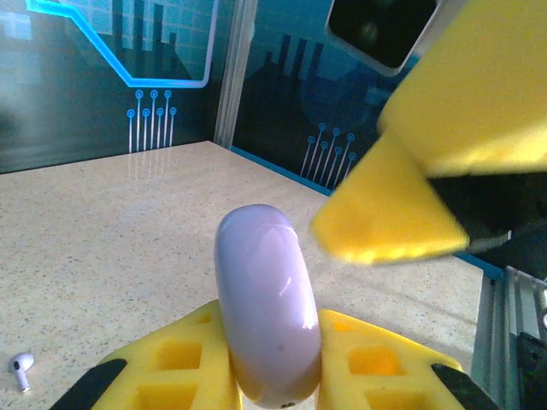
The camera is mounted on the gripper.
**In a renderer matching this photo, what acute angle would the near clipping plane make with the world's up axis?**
26 degrees

